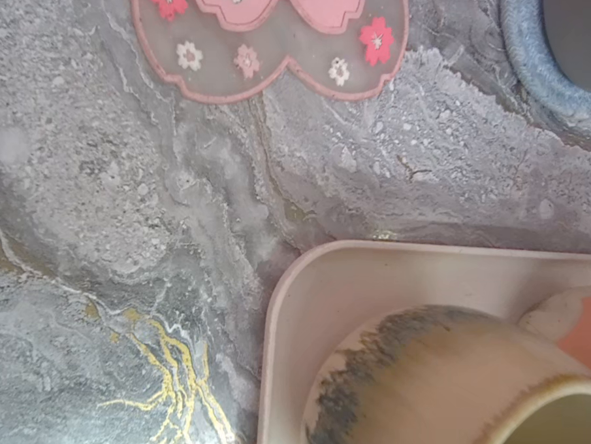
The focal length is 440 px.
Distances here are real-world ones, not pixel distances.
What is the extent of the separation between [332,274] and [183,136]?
0.084 m

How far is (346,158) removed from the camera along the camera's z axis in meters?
0.203

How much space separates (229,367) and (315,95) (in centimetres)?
11.4

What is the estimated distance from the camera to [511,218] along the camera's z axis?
24.7cm

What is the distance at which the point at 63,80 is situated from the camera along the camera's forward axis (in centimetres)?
15.1

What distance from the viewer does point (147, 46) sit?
0.162 metres

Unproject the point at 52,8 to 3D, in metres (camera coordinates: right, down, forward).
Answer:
(-0.086, -0.070, 0.149)

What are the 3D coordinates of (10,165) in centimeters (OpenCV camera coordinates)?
(-10.0, -1.9, 14.4)

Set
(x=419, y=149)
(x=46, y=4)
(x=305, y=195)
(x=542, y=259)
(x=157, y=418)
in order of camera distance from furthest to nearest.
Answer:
(x=542, y=259) → (x=419, y=149) → (x=305, y=195) → (x=157, y=418) → (x=46, y=4)

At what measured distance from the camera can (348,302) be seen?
20.2 cm

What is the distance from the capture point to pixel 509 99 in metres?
0.243

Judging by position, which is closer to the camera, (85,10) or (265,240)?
(85,10)

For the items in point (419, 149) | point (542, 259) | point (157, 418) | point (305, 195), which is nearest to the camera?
point (157, 418)

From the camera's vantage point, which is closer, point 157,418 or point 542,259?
point 157,418

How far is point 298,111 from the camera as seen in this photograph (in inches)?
7.53

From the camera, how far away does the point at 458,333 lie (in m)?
0.148

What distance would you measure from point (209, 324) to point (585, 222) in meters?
0.222

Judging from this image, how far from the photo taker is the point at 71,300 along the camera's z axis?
0.504 ft

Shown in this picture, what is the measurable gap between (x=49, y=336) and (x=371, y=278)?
0.137m

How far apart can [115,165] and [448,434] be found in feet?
0.447

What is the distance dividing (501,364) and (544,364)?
0.012 metres

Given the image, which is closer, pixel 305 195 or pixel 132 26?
pixel 132 26

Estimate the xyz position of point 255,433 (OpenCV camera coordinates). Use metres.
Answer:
(-0.019, 0.087, 0.188)
